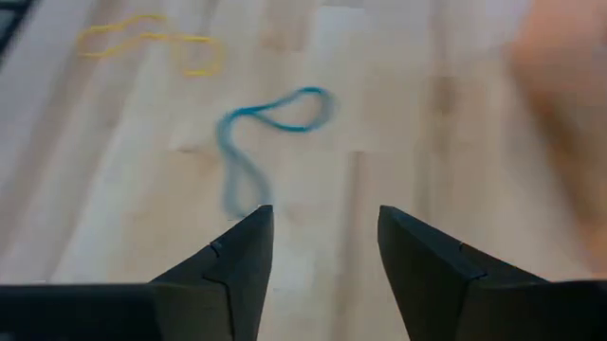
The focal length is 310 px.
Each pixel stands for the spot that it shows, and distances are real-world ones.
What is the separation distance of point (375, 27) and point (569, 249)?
19.3cm

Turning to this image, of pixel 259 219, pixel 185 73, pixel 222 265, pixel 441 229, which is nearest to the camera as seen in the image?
pixel 222 265

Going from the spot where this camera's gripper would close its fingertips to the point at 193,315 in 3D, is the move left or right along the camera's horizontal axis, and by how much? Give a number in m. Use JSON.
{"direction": "left", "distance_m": 0.025}

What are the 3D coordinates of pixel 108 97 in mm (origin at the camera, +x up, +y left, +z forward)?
(58, 157, 249)

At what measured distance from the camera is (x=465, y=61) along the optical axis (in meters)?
0.22

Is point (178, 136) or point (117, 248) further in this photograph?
point (178, 136)

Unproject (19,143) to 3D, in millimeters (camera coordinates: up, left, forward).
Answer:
(20, 224, 242)

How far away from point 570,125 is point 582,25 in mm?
49

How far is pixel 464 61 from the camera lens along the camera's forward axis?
8.68 inches

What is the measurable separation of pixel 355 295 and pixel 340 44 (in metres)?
0.18

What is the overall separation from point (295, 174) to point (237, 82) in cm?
9.0

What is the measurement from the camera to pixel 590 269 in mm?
160

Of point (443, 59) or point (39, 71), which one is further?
point (39, 71)

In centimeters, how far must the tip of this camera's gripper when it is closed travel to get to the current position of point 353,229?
8.3

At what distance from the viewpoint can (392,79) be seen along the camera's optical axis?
0.730ft

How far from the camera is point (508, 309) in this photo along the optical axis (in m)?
0.05

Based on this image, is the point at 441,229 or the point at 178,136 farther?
the point at 178,136

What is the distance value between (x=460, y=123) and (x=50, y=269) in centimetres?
28.7

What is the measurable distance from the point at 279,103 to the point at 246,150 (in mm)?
42

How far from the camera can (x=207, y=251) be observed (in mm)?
69

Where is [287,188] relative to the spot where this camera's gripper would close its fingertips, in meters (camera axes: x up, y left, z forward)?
(0.006, 0.020, 0.093)

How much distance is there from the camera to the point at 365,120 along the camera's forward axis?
8.38 inches

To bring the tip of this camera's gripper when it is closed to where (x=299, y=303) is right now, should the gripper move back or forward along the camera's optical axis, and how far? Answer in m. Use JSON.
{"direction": "forward", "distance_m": 0.067}

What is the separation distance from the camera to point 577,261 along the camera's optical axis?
0.17 meters

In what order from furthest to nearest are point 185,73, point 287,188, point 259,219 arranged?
1. point 185,73
2. point 287,188
3. point 259,219

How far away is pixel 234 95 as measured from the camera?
23.4 centimetres

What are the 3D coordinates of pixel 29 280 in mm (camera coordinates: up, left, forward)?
(-73, 178, 200)
